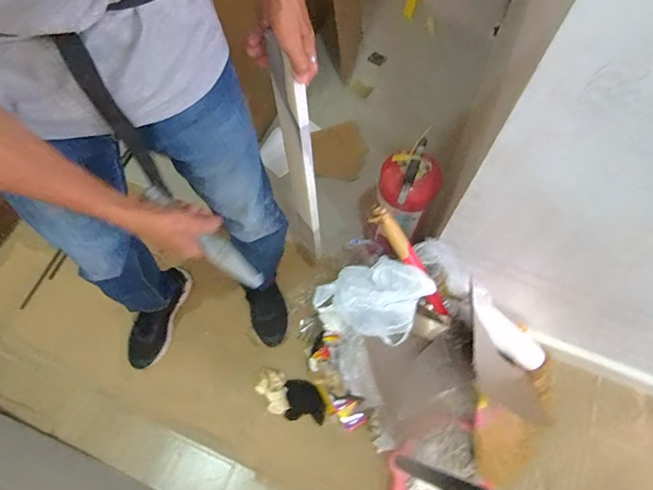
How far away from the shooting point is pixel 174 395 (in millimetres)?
1131

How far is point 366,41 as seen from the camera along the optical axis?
1.661m

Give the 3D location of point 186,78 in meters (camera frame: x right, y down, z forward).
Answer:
(-0.165, -0.195, 0.502)

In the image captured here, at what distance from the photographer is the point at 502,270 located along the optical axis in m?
0.882

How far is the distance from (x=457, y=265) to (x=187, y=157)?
58.3 centimetres

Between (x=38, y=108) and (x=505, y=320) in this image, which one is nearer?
(x=38, y=108)

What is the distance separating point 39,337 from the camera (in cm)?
118.0

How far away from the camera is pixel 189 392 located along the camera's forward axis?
113.2 cm

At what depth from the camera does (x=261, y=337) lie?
114.6 centimetres

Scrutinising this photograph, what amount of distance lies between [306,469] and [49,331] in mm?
795

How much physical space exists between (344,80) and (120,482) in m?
1.501

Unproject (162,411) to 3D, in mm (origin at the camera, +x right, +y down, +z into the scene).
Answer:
(-426, 434, 1113)

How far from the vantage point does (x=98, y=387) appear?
1133mm

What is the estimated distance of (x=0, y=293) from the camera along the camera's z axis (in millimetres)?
1225

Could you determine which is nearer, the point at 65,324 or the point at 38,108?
the point at 38,108

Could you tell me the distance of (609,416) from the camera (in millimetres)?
1130

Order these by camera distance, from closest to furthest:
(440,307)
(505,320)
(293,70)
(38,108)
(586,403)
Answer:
(38,108), (293,70), (440,307), (505,320), (586,403)

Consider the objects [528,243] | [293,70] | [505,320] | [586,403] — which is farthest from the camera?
[586,403]

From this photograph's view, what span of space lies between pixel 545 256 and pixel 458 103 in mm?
1009

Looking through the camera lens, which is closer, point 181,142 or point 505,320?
point 181,142

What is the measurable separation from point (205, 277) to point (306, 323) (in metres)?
0.312

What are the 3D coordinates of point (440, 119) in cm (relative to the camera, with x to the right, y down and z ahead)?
(43.6, -47.8, 163.1)

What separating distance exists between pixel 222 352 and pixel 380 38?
1.324 meters
